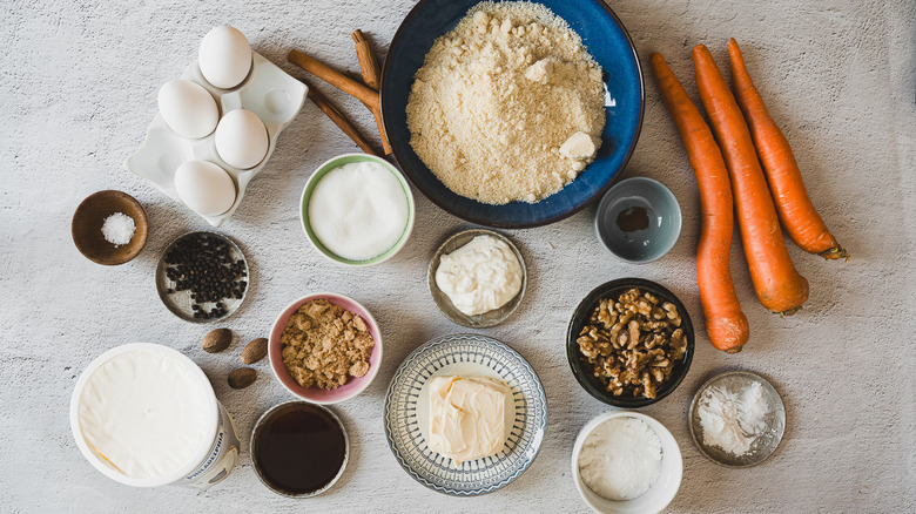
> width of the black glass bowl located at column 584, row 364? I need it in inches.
Around 4.3 inches
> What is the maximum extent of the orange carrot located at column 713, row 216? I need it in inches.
Around 10.3 inches
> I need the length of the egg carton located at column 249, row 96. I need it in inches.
Around 5.8 inches
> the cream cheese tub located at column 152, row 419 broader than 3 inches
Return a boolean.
True
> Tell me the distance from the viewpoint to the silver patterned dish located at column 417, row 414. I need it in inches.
Around 22.4 inches
